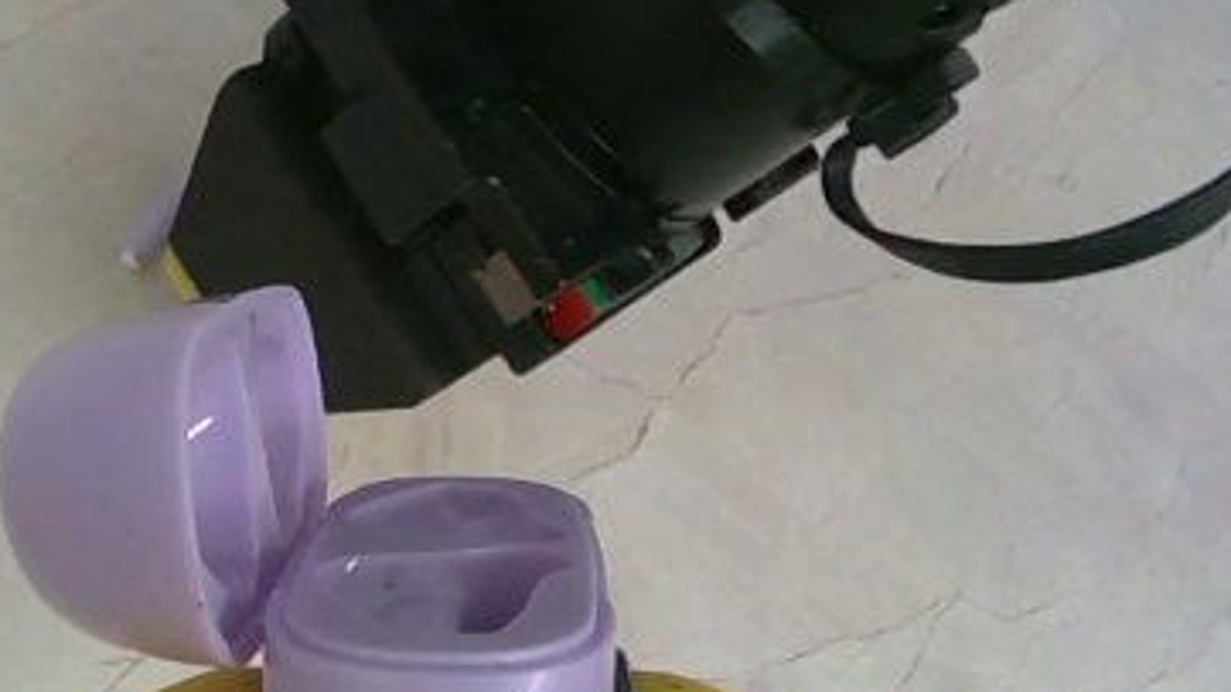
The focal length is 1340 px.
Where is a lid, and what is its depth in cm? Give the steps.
Location: (161, 441)
Edge pixels: (163, 315), (163, 656)
Span in the image = 656 - 315 = 341 px
Actual span: about 2.1 cm
Depth = focal length * actual span / span in the image = 1340 * 2.1 / 341 = 8.3 cm
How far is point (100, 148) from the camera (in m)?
0.294
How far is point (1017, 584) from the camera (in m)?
0.330
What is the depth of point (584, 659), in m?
0.069
